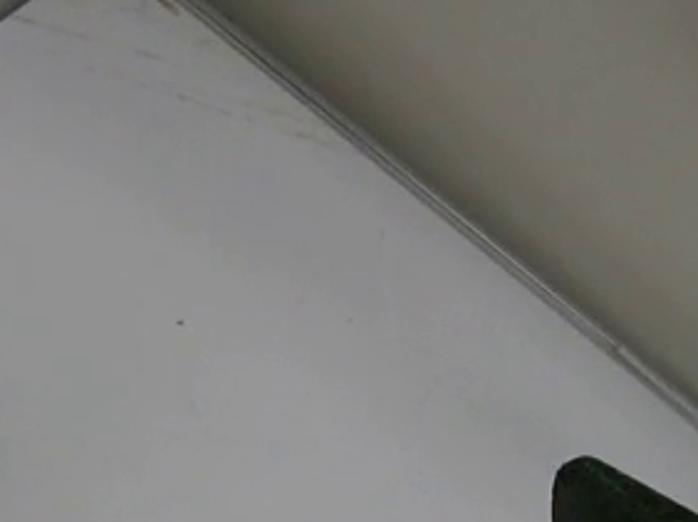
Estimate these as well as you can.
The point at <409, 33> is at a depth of 774 mm.
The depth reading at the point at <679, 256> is 797 mm.
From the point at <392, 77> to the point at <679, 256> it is 271 mm.
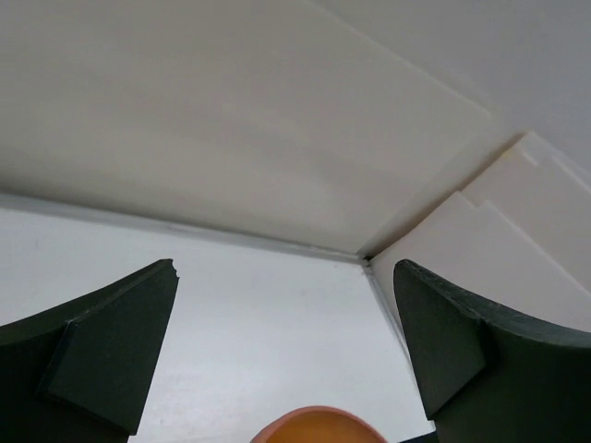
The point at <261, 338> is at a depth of 720 mm.
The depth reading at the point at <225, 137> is 686 mm.
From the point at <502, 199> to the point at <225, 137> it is 706 mm.
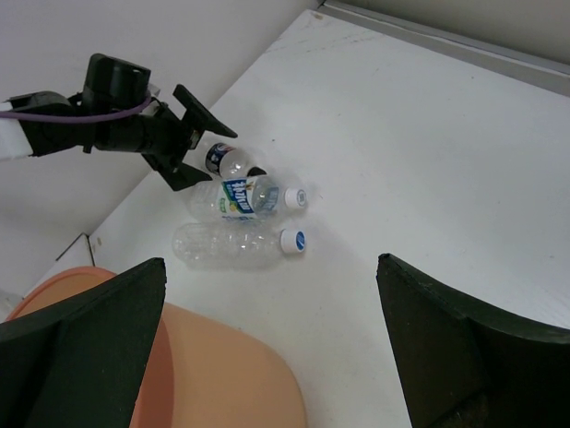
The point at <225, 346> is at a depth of 323 mm.
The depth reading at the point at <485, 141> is 432 mm.
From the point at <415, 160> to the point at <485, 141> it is 82 mm.
